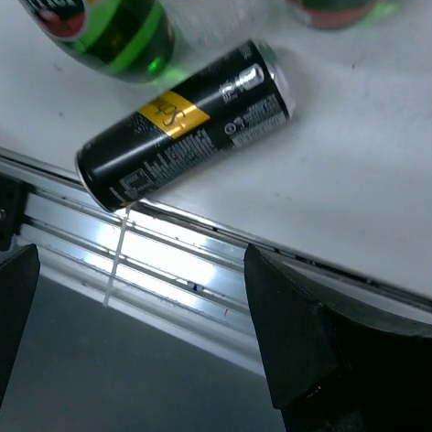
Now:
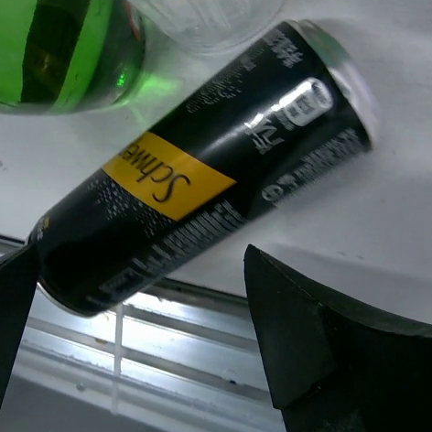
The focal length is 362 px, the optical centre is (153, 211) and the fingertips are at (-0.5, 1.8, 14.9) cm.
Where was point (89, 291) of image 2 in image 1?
[112, 183]
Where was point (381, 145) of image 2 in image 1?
[296, 119]
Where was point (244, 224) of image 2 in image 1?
[214, 151]
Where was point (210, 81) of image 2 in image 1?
[205, 67]
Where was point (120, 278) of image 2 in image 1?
[133, 176]
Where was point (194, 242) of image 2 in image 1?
[182, 156]
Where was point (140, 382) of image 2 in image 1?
[129, 281]
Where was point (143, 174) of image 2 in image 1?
[159, 110]
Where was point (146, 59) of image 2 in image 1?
[172, 57]
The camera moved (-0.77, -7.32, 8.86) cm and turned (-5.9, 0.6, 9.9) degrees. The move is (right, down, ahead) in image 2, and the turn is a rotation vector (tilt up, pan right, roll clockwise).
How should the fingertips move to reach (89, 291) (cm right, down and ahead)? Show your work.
Same point in image 1: (112, 183)
Lens distortion: small
Without the rotation = (112, 183) rotated by (5.9, -0.6, -9.9) degrees = (100, 153)
Disparity in y = 153 − 291 = -138 px
Pixels from centre = 153 − 211 = -58 px
Depth = (focal length × move down − pixels from centre × move ahead) / disparity = (362 × (-7.32) − (-58) × 8.86) / (-138) = (-2649.84 − (-513.88)) / (-138) = -2135.96 / (-138) = 15.5 cm
Right of the camera = (x − centre x) × depth / focal length = (89 − 153) × 15.5 / 362 = -2.7 cm
Down from the camera = (y − centre y) × depth / focal length = (291 − 211) × 15.5 / 362 = 3.4 cm
From the fingertips = (right, down, depth) − fingertips = (-2.7, 3.4, 15.5) − (-0.5, 1.8, 14.9) = (-2.2, 1.6, 0.6) cm
Between the fingers? maybe
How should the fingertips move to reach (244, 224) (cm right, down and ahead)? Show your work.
Same point in image 1: (214, 151)
Lens distortion: small
Without the rotation = (214, 151) rotated by (5.9, -0.6, -9.9) degrees = (197, 103)
Disparity in y = 103 − 224 = -121 px
Pixels from centre = 103 − 211 = -108 px
Depth = (focal length × move down − pixels from centre × move ahead) / disparity = (362 × (-7.32) − (-108) × 8.86) / (-121) = (-2649.84 − (-956.88)) / (-121) = -1692.96 / (-121) = 14.0 cm
Right of the camera = (x − centre x) × depth / focal length = (244 − 153) × 14.0 / 362 = 3.5 cm
Down from the camera = (y − centre y) × depth / focal length = (224 − 211) × 14.0 / 362 = 0.5 cm
From the fingertips = (right, down, depth) − fingertips = (3.5, 0.5, 14.0) − (-0.5, 1.8, 14.9) = (4.0, -1.3, -0.9) cm
Between the fingers? maybe
